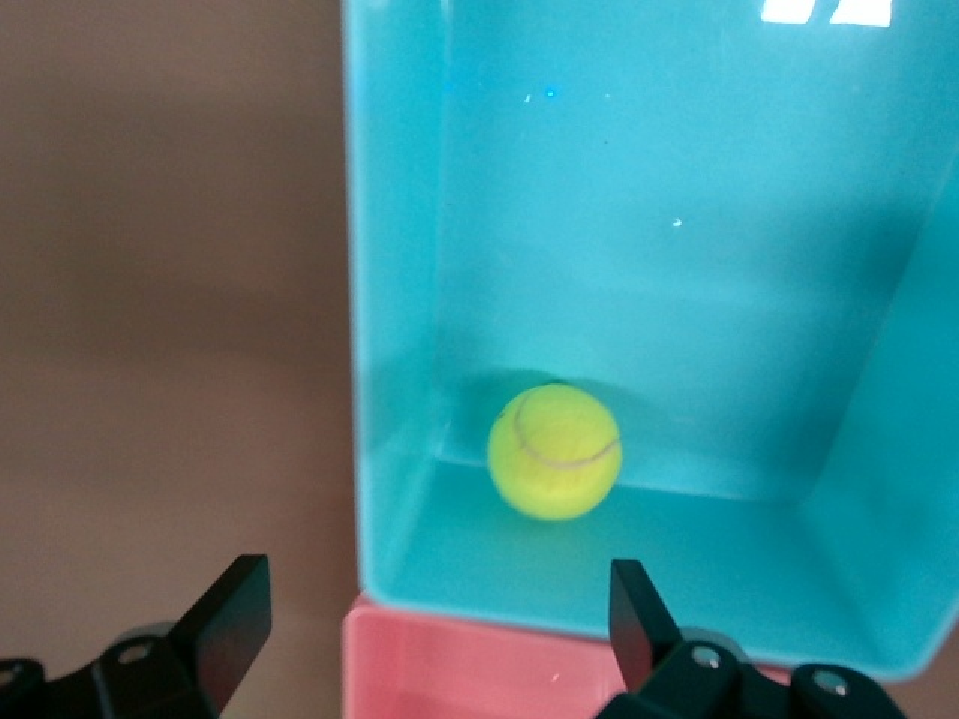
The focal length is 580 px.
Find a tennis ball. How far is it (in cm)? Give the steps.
Position in the image: (555, 453)
Endpoints: (554, 384), (554, 519)
Apparent size = 519 − 384 = 135 px
Physical size ≈ 6.8 cm
Distance = focal length × physical size ÷ apparent size = 580 × 6.8 ÷ 135 = 29.2 cm
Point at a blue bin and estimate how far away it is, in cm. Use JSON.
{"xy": [681, 210], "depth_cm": 25.3}
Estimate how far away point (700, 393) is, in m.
0.290
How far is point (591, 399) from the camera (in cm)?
29.7
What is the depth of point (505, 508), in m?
0.307
